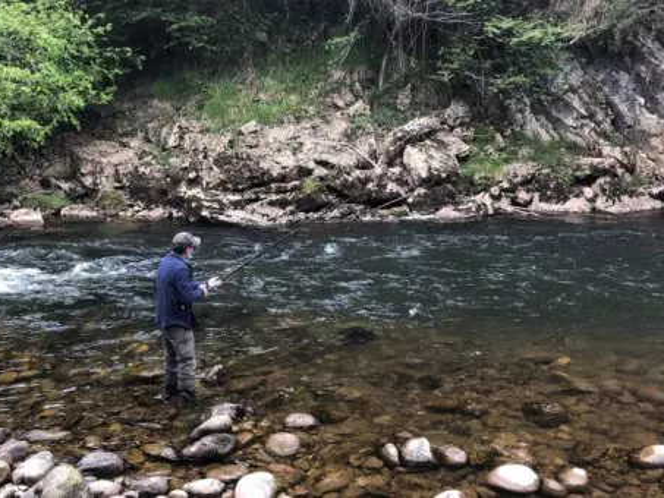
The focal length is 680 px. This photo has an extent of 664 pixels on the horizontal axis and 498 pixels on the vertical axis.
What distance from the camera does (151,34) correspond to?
2835 cm

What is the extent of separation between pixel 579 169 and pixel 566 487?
18299 millimetres

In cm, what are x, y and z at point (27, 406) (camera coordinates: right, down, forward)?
(-334, 173, 737)

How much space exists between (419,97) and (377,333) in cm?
1760

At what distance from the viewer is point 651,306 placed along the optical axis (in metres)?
11.6

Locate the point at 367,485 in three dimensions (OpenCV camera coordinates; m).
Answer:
(0.30, 2.02, 5.87)

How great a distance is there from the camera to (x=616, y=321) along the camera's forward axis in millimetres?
10788

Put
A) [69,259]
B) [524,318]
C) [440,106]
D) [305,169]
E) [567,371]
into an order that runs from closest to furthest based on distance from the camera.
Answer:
[567,371] < [524,318] < [69,259] < [305,169] < [440,106]

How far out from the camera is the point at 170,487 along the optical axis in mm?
5636

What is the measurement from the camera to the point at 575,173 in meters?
22.3

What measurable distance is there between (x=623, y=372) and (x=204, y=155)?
1760 centimetres

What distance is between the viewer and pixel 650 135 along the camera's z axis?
24362 millimetres

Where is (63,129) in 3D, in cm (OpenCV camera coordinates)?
(-1013, -451, 2544)

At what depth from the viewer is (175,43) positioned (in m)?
26.8

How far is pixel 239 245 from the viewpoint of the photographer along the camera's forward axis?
17.0 meters

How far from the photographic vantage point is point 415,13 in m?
24.0

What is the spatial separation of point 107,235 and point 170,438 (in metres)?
12.8

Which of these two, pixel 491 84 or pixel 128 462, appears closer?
pixel 128 462

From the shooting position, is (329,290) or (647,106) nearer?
(329,290)

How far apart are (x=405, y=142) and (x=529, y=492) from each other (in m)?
17.7

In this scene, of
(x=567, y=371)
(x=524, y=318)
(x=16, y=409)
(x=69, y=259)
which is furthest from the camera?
(x=69, y=259)

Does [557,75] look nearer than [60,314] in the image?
No

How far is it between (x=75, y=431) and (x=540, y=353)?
5.94 m
